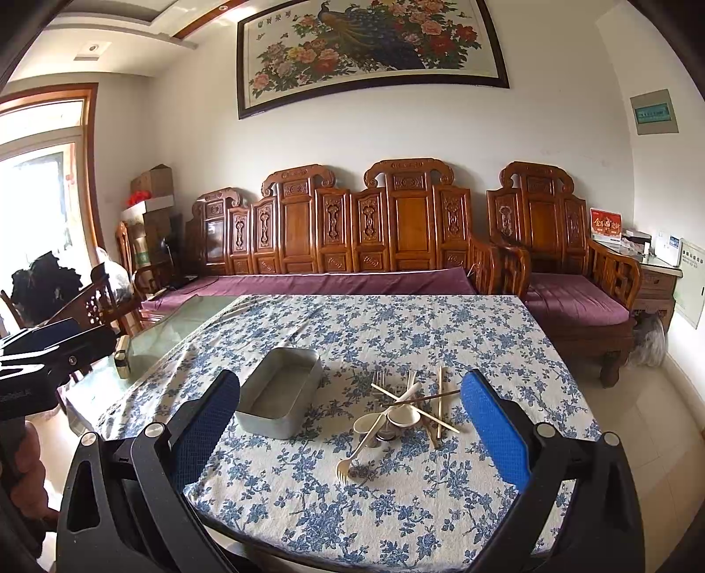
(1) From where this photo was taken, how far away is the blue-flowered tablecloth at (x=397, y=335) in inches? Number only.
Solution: 27.4
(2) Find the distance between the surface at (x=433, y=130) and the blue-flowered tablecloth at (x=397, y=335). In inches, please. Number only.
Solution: 51.0
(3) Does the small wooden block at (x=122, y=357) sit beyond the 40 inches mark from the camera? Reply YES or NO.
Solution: NO
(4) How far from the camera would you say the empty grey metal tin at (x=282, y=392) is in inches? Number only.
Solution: 20.7
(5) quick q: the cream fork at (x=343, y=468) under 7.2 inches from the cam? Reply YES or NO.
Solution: NO
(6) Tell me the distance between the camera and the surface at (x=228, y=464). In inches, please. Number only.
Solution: 14.0
